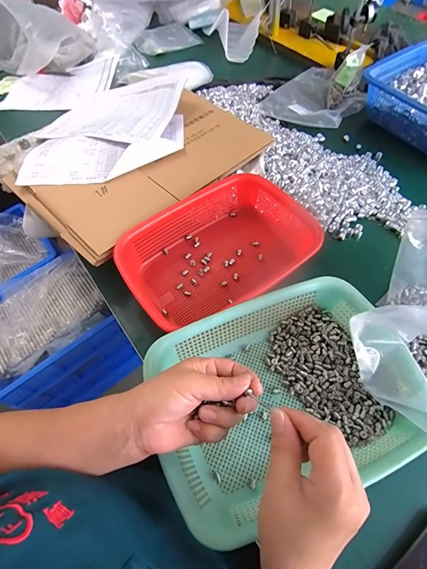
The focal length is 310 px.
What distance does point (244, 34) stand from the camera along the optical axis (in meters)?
0.871

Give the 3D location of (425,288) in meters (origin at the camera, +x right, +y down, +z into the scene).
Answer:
(0.324, 0.007, 0.468)

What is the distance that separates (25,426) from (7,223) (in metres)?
0.939

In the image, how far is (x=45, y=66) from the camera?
31.79 inches

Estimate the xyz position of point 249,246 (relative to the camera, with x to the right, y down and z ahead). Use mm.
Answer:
(61, -66, 523)

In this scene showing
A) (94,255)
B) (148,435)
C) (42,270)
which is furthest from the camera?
(42,270)

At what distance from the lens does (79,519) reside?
22.0 centimetres

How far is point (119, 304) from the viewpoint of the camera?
1.677ft

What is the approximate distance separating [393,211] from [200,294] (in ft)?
1.258

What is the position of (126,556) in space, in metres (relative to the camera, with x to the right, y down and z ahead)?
(-0.061, 0.190, 0.214)

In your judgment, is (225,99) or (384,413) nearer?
(384,413)

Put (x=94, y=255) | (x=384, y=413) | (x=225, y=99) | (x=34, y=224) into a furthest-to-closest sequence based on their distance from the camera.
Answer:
(x=225, y=99) > (x=34, y=224) > (x=94, y=255) > (x=384, y=413)

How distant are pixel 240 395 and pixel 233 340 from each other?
153 millimetres

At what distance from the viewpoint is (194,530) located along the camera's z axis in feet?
0.907

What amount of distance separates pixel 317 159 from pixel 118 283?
1.500 feet

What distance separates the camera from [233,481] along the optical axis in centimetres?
35.6

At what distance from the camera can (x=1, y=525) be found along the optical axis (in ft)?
0.635

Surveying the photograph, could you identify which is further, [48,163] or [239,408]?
[48,163]

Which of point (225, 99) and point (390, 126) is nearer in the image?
point (390, 126)

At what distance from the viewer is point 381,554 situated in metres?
0.326

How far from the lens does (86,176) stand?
54.4cm

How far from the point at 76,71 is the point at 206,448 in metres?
0.991

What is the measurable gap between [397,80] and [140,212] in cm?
63.3
